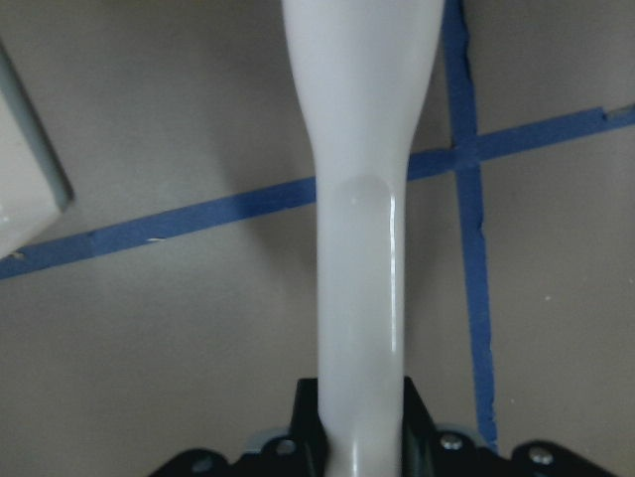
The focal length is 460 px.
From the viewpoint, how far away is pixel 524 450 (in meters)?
0.107

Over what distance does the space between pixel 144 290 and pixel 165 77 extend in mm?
79

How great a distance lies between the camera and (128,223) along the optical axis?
0.164 meters

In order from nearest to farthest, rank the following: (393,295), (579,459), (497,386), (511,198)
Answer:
(579,459)
(393,295)
(511,198)
(497,386)

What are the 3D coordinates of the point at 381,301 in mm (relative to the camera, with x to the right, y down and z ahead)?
(18, 17, 130)

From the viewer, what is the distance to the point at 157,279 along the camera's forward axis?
0.571 ft

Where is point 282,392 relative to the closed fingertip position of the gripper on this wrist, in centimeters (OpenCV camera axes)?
(-2.8, 0.9, 4.1)

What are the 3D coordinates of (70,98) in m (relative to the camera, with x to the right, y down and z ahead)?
(-0.079, -0.045, 0.146)

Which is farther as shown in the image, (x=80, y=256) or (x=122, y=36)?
(x=80, y=256)

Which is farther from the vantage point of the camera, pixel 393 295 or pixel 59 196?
pixel 59 196

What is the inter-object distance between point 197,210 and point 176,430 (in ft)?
0.341

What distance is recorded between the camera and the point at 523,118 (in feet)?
0.548

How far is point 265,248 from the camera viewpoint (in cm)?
17.4

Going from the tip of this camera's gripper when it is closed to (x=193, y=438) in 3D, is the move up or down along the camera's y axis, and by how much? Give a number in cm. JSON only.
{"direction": "down", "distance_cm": 3.1}

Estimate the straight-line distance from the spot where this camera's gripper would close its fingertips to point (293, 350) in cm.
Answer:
4.2

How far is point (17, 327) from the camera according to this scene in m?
0.175

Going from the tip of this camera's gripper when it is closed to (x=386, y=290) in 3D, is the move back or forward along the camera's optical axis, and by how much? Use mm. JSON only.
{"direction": "back", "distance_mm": 30}

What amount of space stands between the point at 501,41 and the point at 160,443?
0.696 feet

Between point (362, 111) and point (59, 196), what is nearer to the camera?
point (362, 111)

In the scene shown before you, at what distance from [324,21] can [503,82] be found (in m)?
0.077

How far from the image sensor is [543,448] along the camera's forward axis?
105 mm

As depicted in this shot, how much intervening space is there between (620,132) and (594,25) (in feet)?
0.137

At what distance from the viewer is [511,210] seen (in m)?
0.181

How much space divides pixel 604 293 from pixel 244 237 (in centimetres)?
15.9

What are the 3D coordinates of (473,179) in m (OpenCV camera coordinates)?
(0.058, -0.023, 0.174)

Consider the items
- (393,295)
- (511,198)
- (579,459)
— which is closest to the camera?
(579,459)

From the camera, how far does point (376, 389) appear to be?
132 mm
